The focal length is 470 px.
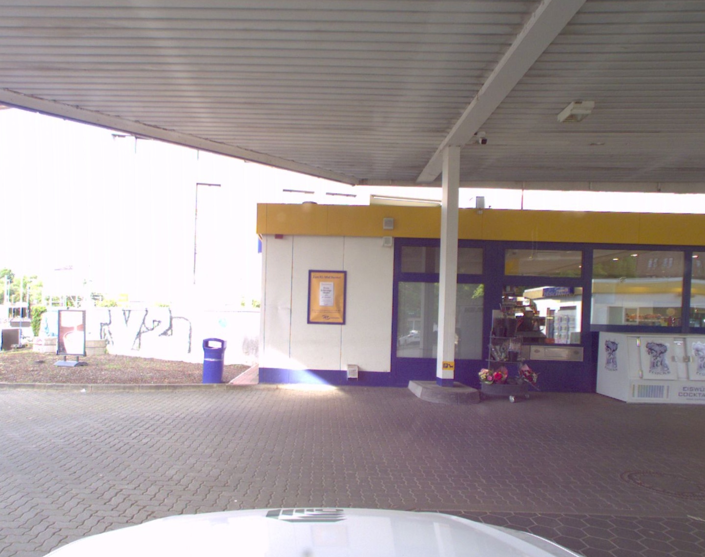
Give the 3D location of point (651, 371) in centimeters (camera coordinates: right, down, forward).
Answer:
(512, 163, 875)

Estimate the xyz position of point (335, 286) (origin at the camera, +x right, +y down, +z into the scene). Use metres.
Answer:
(-0.36, 0.16, 9.40)

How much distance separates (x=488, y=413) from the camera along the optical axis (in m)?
7.22

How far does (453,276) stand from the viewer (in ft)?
31.7

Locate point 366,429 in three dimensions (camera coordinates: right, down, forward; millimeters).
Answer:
(178, 1977, 6162)

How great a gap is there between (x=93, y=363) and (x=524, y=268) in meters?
12.6

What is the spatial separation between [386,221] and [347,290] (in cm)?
150

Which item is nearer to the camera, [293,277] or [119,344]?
[293,277]

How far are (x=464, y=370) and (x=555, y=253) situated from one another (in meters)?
3.36

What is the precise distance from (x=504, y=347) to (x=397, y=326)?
1990 mm

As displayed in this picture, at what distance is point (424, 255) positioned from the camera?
977cm

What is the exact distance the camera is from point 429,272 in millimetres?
9729

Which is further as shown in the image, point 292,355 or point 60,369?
point 60,369

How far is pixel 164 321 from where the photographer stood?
15.8 metres

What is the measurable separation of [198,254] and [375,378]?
32935mm

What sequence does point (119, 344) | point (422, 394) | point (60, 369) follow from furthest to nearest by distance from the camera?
point (119, 344) > point (60, 369) > point (422, 394)

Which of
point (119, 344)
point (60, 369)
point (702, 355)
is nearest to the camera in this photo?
point (702, 355)

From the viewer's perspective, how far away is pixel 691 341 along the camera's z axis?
29.4 ft

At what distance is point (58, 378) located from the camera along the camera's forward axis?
9.56m

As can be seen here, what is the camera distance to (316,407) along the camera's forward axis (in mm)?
7344

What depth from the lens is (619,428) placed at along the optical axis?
22.0ft

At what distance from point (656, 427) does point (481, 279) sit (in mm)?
3814

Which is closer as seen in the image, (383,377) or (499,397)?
(499,397)
